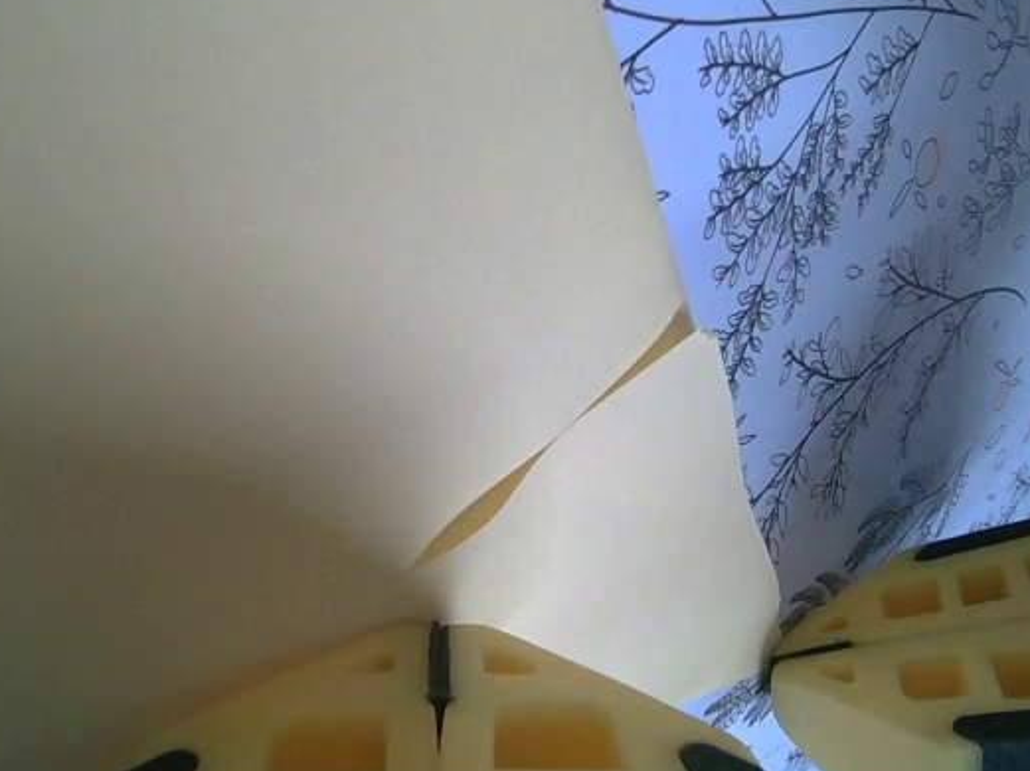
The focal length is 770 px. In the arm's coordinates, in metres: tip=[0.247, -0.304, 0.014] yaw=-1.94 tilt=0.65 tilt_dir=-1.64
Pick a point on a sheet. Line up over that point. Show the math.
Sheet: pixel (178, 299)
Going straight down, the gripper lands at: (428, 655)
Offset right in the picture ≈ -0.027 m
Offset up in the picture ≈ 0.047 m
Picture right, in the arm's axes = (cos(yaw), sin(yaw)) = (cos(-1.94), sin(-1.94)) = (-0.361, -0.933)
Picture up, in the arm's axes = (-sin(yaw), cos(yaw)) = (0.933, -0.361)
Move = offset right · picture right + offset up · picture up = -0.027 · (-0.361, -0.933) + 0.047 · (0.933, -0.361) = (0.054, 0.008) m
Target = tip + move = (0.247, -0.304) + (0.054, 0.008) = (0.301, -0.296) m
Length of the move = √(0.054² + 0.008²) = 0.055 m
Already lined up (within 0.02 m)? 0.055 ≥ 0.02, so no
